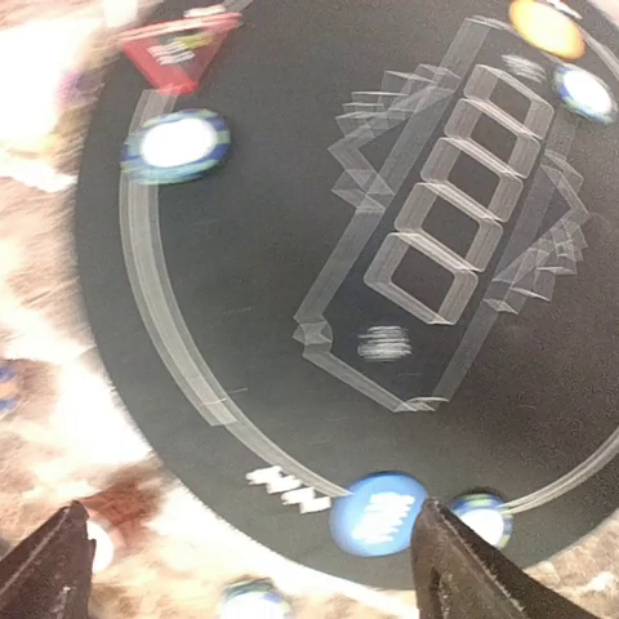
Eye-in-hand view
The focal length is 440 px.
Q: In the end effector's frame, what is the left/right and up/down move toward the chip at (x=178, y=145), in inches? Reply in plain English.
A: To line the gripper up with the chip at (x=178, y=145) in its own frame, it should move 1.6 in to the left and 2.8 in up.
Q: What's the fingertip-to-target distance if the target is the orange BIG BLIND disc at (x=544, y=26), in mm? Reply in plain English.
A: The distance separating the orange BIG BLIND disc at (x=544, y=26) from the fingertips is 370 mm.
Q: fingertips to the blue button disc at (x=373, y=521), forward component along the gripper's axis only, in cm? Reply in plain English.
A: Along the tool axis, the blue button disc at (x=373, y=521) sits beyond the tool tip by 8.3 cm.
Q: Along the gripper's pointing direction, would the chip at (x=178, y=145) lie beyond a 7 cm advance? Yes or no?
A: Yes
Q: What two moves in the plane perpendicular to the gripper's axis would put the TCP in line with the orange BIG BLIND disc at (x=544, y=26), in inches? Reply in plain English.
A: Aligning the claw with the orange BIG BLIND disc at (x=544, y=26) in the gripper's own frame takes 8.6 in to the right and 7.0 in up.
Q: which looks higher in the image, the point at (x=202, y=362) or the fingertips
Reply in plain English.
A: In the image, the point at (x=202, y=362) appears higher than the fingertips.
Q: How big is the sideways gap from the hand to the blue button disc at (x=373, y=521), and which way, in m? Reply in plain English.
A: Lining my fingers up with the blue button disc at (x=373, y=521) takes a sideways move of 0.065 m to the right.
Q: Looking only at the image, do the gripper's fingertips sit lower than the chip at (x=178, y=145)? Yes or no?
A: Yes.
